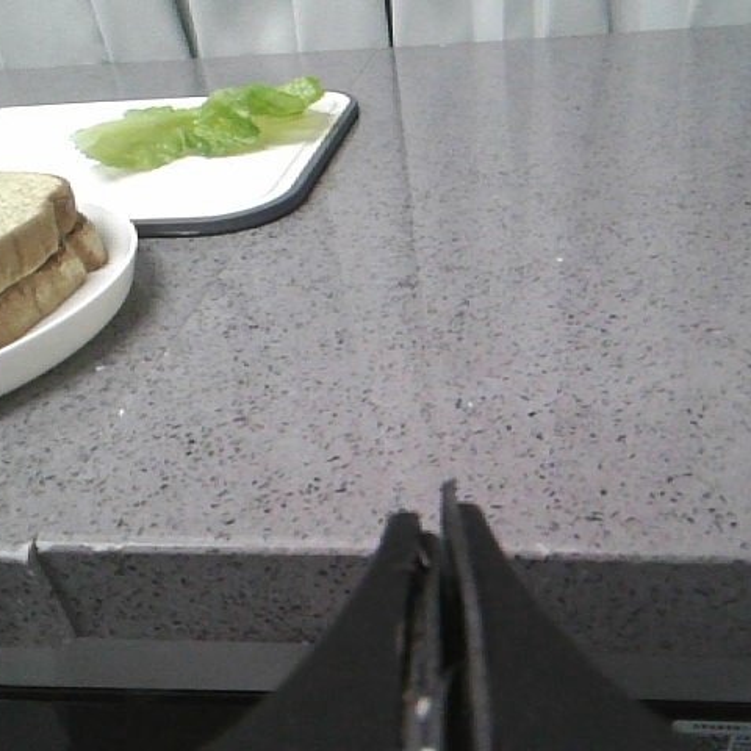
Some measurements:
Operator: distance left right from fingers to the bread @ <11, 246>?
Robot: 6.2 inches left
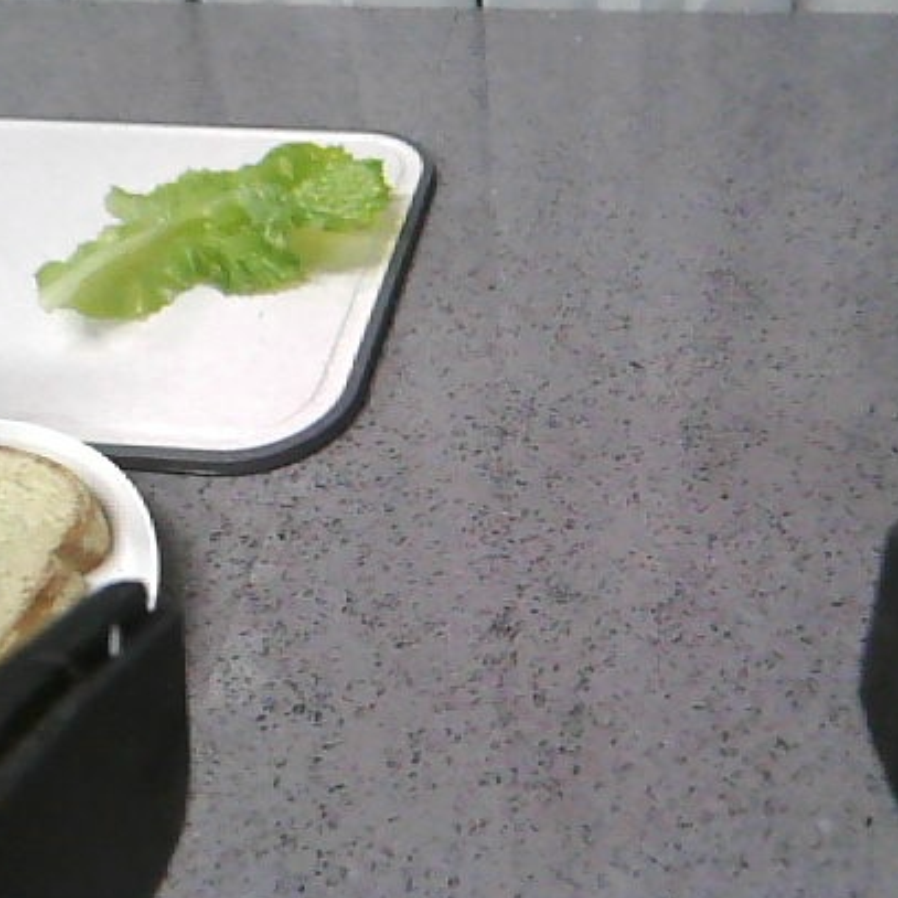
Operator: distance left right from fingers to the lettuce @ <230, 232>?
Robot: 4.8 inches left
